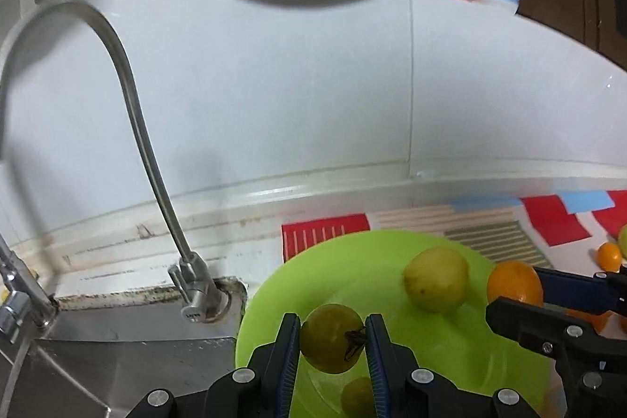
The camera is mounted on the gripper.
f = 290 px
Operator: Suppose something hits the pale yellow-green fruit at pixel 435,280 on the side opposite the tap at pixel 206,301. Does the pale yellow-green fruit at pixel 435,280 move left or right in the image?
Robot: Left.
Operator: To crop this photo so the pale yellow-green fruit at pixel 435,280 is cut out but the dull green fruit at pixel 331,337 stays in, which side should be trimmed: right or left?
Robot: Right.
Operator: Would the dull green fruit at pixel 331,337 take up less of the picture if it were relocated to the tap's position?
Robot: Yes.
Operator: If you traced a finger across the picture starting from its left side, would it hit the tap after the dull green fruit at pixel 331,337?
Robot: No.
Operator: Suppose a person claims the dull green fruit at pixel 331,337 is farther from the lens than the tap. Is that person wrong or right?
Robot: Wrong.
